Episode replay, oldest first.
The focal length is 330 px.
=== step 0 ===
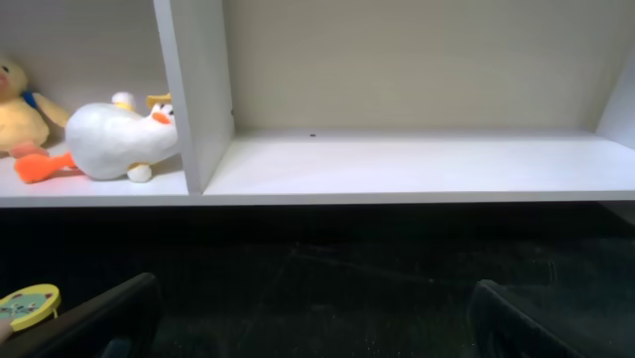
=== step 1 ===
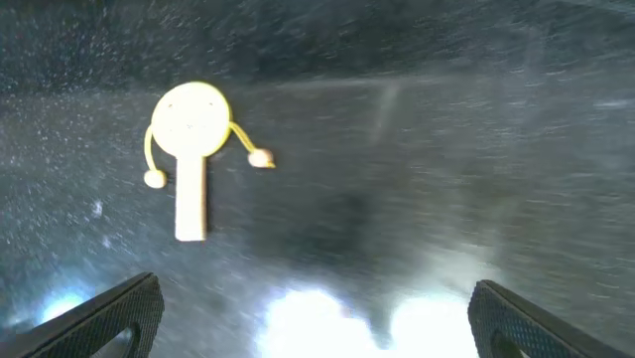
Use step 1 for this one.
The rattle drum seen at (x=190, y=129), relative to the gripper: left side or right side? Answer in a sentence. Aligning the TCP with the rattle drum seen at (x=190, y=129) requires a shift to the left.
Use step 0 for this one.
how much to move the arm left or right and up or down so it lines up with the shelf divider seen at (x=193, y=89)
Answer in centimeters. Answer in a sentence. In the plane normal to the approach direction, the tool must move to align with the shelf divider seen at (x=193, y=89) by 12.0 centimetres left and 0.5 centimetres up.
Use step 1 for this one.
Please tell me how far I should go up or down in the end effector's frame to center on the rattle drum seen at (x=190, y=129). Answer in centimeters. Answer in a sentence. Aligning the fingers with the rattle drum seen at (x=190, y=129), as seen in the wrist camera, takes a vertical move of 0.8 centimetres up.
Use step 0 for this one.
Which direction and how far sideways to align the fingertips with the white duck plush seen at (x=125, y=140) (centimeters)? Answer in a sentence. The lateral move that lines the hand up with the white duck plush seen at (x=125, y=140) is 18.7 centimetres left.
